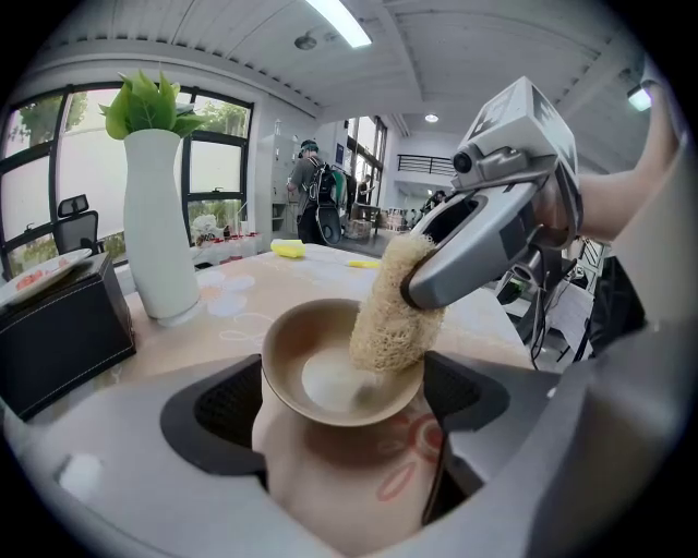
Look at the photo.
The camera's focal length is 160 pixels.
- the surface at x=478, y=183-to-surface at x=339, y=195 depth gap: 3.26 metres
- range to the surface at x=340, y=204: 3.51 metres
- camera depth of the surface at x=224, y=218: 2.11 metres
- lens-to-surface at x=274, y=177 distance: 1.91 metres
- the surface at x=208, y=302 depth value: 0.20 metres
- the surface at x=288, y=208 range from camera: 2.31 metres
